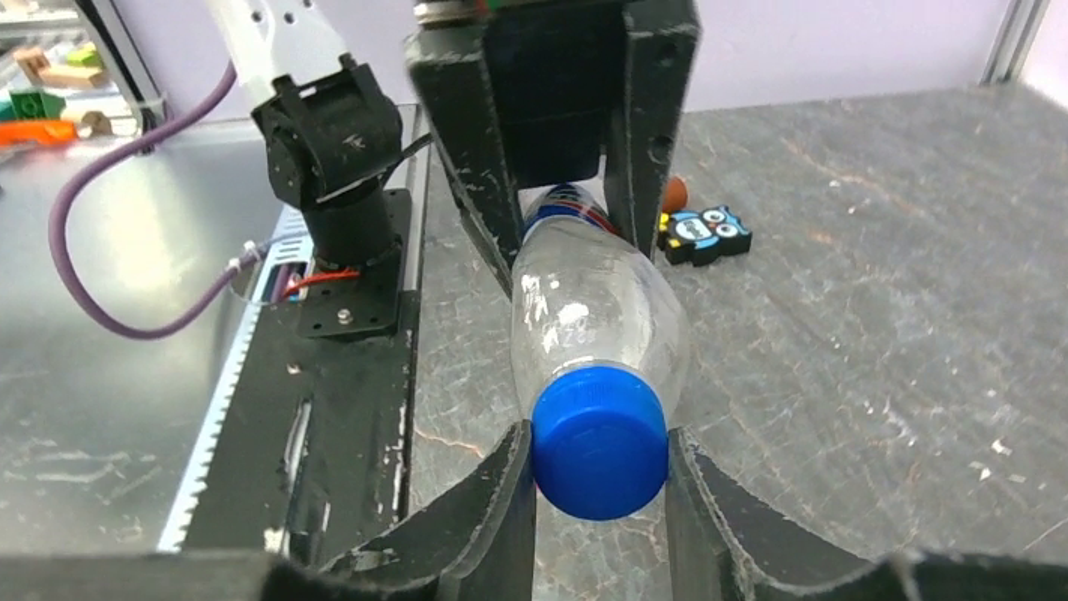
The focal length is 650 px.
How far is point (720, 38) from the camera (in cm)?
75.0
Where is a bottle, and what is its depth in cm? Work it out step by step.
Pixel: (598, 316)
Endpoints: (511, 352), (688, 352)
Size in the image = 688 - 511 = 177 px
True size: about 4.7 cm
Distance from the camera = focal length * true size / size in the image = 650 * 4.7 / 177 = 17.3 cm
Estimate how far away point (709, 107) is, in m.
0.804
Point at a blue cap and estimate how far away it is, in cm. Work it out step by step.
Pixel: (598, 451)
Endpoints: (600, 367), (600, 519)
Size in the image = 519 - 367 = 152 px
True size: about 3.2 cm
Distance from the camera = focal length * true size / size in the image = 650 * 3.2 / 152 = 13.7 cm
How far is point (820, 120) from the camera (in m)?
0.707
